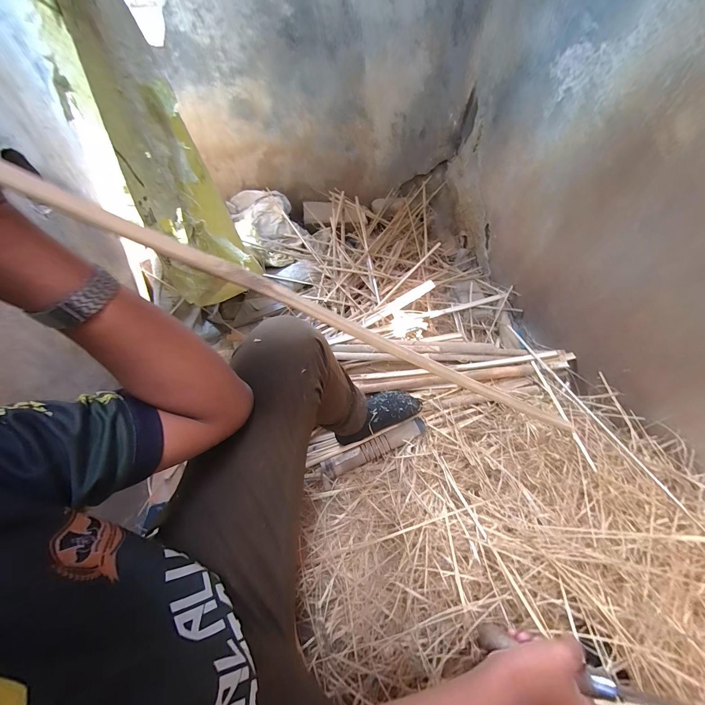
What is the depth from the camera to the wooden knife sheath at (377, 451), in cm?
77.6
